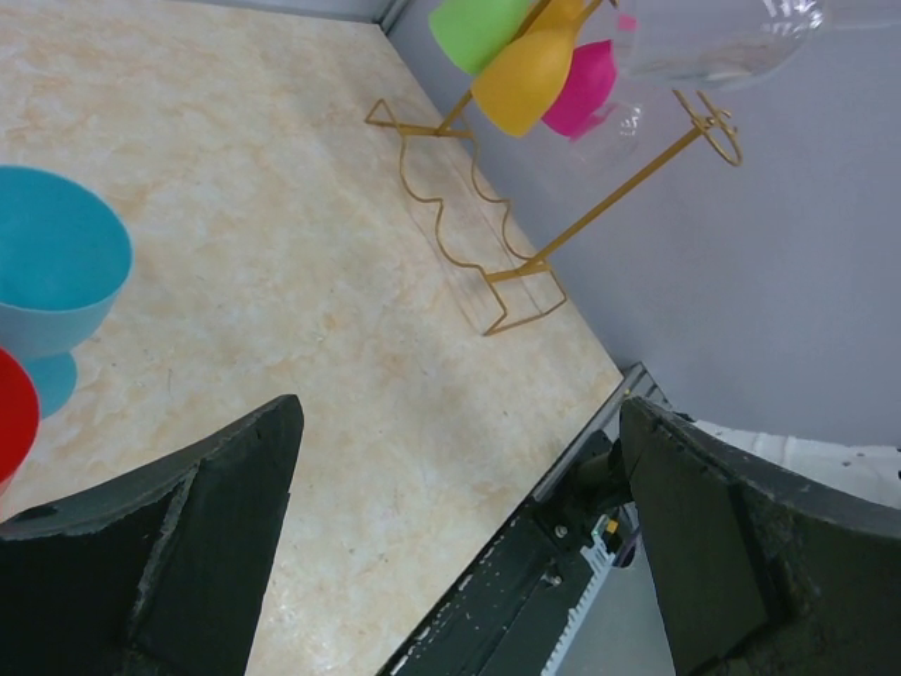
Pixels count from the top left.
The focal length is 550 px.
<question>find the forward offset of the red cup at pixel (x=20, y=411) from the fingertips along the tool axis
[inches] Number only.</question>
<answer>1.8</answer>
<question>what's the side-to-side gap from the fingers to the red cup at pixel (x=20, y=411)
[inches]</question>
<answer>left: 7.6</answer>
